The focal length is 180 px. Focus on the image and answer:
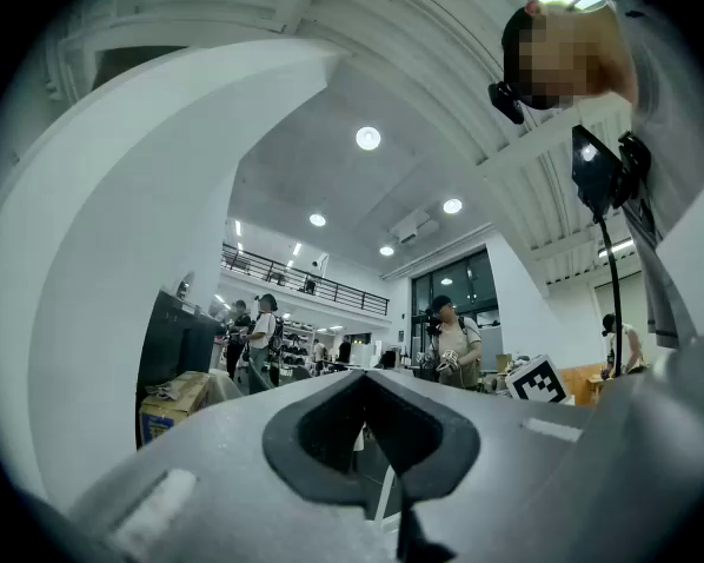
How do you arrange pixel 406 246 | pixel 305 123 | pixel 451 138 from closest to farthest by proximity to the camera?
pixel 451 138 → pixel 305 123 → pixel 406 246

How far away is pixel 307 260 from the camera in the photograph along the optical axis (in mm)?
6902

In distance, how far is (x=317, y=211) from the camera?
19.575ft

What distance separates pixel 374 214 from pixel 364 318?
151.68 inches

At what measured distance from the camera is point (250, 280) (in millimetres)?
5313

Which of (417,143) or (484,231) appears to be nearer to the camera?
(417,143)

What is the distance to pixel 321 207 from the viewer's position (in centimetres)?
583.6

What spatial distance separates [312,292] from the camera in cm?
645.7

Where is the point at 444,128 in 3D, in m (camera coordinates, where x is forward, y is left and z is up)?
(0.930, -0.632, 1.079)

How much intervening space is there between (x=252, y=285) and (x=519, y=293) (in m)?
7.634

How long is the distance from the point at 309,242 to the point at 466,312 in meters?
6.305

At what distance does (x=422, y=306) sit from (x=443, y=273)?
59.77 inches

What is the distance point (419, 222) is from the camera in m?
5.447

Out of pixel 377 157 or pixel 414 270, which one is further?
pixel 414 270

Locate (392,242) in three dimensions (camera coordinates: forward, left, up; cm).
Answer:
(667.6, -156.2, 153.4)

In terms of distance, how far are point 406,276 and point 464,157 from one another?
6.538m

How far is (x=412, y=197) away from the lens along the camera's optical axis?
4.948m

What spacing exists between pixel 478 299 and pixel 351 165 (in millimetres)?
5446

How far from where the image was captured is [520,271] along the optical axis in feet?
11.419

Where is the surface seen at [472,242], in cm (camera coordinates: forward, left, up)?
(504.9, -393.3, 131.2)

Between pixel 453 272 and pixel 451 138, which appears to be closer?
pixel 451 138

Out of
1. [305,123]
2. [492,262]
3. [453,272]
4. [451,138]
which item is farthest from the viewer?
[453,272]

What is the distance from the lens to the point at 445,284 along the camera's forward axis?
6000 mm
